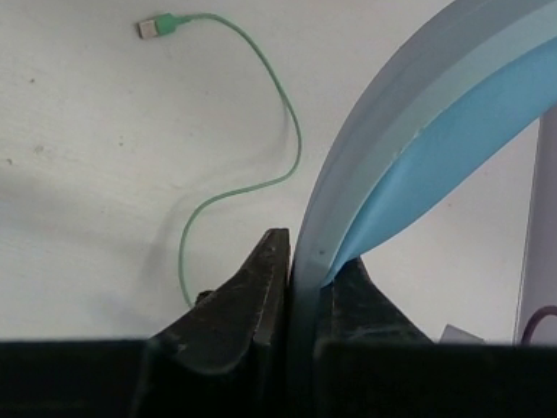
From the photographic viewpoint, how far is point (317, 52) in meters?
0.542

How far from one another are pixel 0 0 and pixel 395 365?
415 mm

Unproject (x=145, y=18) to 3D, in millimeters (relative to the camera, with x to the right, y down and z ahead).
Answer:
(-101, -145, 436)

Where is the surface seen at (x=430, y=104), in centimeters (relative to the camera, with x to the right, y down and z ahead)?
(2.6, -1.8, 9.5)

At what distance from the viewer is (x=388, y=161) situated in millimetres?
99

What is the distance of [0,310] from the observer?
1.245 feet

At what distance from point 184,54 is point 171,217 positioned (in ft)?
0.427

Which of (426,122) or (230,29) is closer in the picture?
(426,122)

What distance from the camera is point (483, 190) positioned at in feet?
2.357

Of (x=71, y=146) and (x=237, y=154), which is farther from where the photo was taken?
(x=237, y=154)

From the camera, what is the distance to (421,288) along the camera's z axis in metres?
0.639

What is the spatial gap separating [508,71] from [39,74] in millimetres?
359

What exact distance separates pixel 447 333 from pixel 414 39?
61.3 cm

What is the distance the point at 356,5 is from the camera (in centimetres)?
57.5

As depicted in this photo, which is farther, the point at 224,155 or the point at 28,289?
the point at 224,155

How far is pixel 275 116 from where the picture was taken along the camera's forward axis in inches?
20.17

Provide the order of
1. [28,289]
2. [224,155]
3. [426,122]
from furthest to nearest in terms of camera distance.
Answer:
[224,155] → [28,289] → [426,122]

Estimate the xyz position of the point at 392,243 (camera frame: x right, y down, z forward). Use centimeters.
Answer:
(12.4, 3.7, 60.9)

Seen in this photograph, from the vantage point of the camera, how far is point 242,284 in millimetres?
107

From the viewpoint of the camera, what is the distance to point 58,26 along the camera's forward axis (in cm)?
39.8

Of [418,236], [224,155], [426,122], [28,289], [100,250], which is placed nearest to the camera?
[426,122]

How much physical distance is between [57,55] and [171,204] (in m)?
0.133

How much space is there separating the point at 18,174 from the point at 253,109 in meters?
0.197
